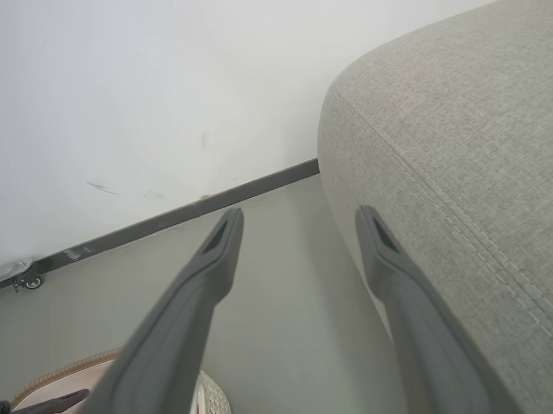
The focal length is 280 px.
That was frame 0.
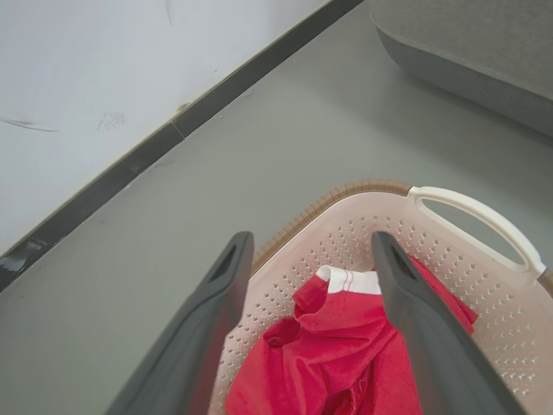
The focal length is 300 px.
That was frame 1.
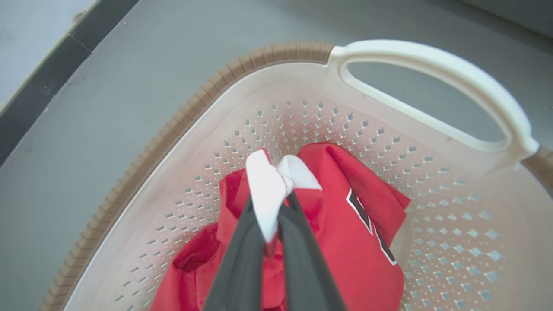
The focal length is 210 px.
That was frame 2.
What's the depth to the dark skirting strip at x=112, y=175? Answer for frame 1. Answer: about 24.2 inches
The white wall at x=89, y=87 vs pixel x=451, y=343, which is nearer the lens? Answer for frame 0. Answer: pixel x=451, y=343
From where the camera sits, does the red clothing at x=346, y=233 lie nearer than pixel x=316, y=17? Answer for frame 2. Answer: yes
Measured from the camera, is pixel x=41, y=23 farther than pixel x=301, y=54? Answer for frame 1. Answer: no
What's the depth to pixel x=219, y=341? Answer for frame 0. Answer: about 20.9 inches
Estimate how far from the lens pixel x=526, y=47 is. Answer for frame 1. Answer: about 11.4 inches
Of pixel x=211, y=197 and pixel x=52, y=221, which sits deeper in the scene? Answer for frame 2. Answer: pixel x=52, y=221
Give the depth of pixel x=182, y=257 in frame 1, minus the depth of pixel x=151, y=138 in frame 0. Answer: -5.3 inches
